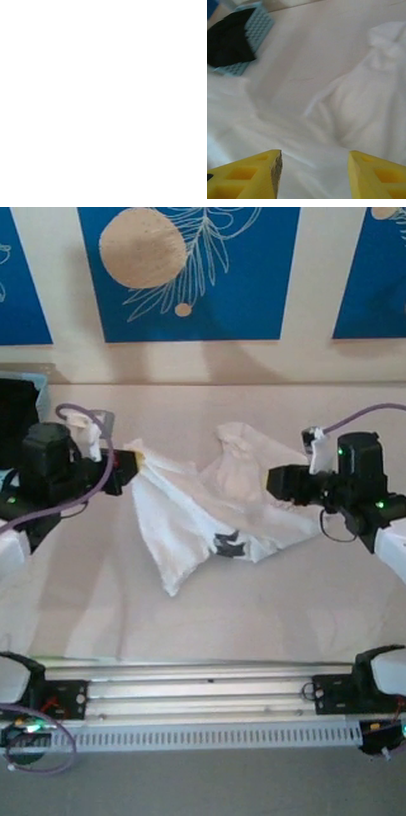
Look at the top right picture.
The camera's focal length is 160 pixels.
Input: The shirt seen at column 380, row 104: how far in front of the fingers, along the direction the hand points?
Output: 14.9 cm
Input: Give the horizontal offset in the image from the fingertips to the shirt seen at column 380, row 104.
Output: Right: 9.9 cm
